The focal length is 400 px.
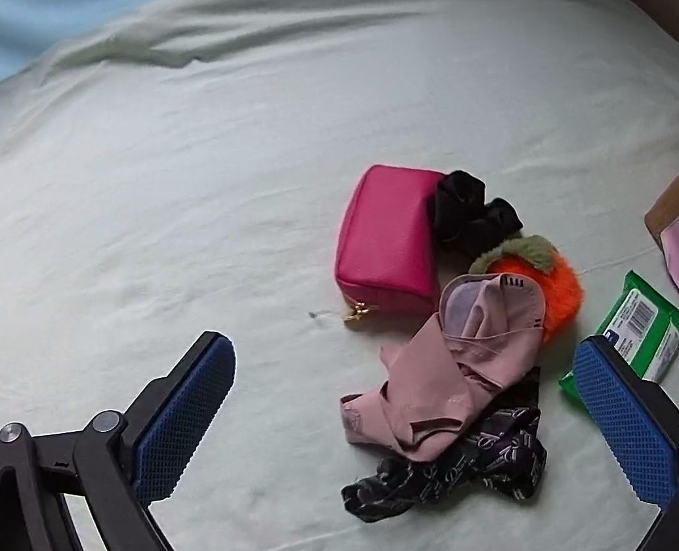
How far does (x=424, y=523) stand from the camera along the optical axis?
212mm

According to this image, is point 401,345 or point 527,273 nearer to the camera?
point 527,273

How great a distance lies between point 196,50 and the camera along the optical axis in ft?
1.295

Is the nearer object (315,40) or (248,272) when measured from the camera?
(248,272)

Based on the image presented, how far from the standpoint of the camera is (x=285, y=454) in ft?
0.773

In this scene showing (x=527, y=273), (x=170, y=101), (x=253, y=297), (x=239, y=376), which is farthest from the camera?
(x=170, y=101)

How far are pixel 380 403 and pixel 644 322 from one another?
20.4 centimetres

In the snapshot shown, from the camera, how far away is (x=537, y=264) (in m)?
0.220

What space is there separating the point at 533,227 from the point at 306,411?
0.219 metres

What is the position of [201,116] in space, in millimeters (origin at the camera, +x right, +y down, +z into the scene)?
(-139, -148, 357)

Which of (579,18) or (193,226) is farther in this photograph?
(579,18)

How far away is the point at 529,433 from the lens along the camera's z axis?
213mm

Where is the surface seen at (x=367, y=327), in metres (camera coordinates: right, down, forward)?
(0.018, 0.035, 0.270)

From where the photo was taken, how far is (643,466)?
0.204ft

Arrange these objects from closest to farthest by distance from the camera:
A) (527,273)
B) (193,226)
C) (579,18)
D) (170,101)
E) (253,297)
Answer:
(527,273), (253,297), (193,226), (170,101), (579,18)

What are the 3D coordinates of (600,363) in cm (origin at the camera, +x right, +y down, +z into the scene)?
(6.6, 2.5, 8.8)

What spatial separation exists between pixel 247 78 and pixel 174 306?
0.809 ft

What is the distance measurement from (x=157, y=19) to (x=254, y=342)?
40.5 cm

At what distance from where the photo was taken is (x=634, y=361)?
8.79 inches

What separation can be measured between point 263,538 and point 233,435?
0.230ft

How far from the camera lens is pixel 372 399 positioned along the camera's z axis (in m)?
0.203

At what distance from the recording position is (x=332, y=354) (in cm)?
26.3
